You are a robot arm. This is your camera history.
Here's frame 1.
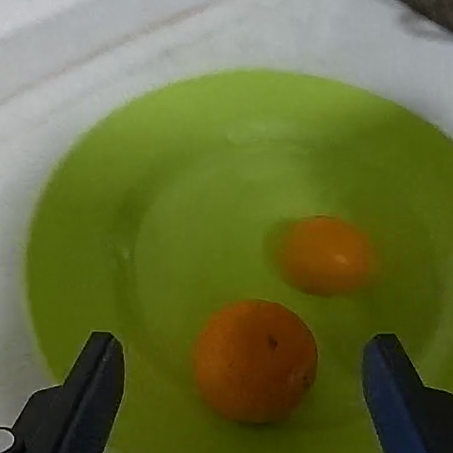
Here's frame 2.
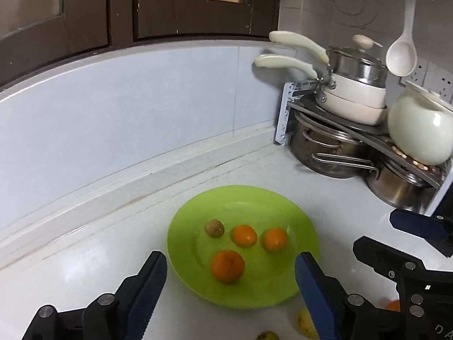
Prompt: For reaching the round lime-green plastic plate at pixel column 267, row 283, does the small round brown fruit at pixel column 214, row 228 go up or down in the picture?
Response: down

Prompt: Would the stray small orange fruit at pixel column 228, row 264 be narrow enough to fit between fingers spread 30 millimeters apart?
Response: no

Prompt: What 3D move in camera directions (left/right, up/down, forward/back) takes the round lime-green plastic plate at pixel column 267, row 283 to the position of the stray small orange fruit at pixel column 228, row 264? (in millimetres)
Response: 51 millimeters to the left, 32 millimeters up, 15 millimeters back

